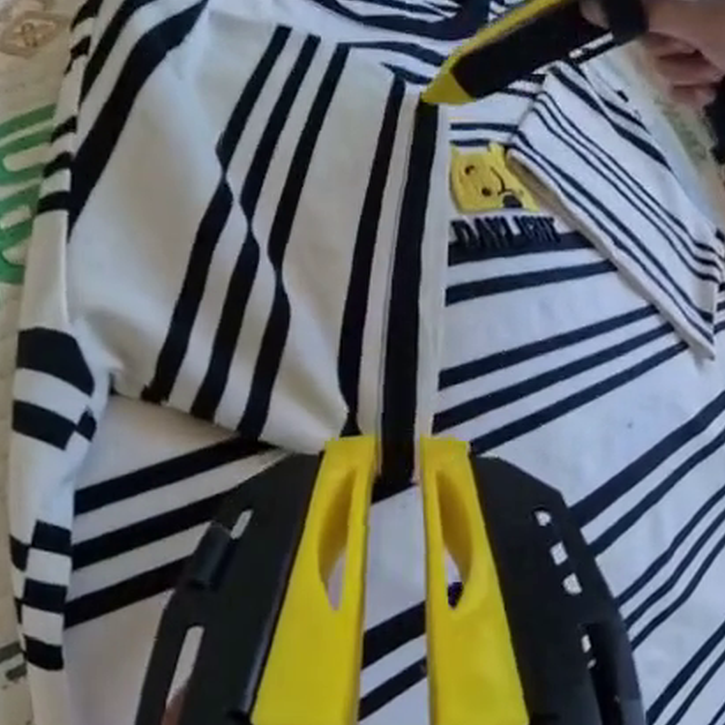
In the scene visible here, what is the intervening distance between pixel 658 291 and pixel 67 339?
340 mm

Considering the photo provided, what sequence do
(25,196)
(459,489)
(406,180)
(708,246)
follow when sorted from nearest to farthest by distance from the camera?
1. (459,489)
2. (25,196)
3. (406,180)
4. (708,246)

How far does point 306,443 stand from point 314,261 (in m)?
0.076

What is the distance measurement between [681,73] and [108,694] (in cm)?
32.8

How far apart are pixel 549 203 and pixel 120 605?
0.978 ft

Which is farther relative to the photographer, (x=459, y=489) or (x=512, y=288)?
(x=512, y=288)

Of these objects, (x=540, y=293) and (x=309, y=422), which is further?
(x=540, y=293)

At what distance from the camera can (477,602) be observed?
0.241 ft

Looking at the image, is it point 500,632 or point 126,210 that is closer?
point 500,632

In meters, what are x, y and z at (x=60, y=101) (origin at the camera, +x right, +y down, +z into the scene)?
(-0.130, -0.116, 0.179)

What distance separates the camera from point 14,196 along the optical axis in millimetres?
167

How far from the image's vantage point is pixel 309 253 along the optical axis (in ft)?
0.675

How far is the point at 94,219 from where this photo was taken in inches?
6.66

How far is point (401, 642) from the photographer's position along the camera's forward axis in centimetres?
17.4

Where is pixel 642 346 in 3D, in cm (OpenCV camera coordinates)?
(17.9, -1.4, 28.7)

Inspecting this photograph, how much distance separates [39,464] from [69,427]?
0.050 feet

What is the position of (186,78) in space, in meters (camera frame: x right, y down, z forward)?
(-0.081, -0.130, 0.201)

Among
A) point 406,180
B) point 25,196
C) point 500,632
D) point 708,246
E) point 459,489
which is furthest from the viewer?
point 708,246

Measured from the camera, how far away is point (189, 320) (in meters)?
0.174

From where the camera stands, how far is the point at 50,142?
7.03 inches

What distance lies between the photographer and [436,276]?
0.736 ft

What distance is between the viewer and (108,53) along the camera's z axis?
183mm

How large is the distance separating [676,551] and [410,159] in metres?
0.271
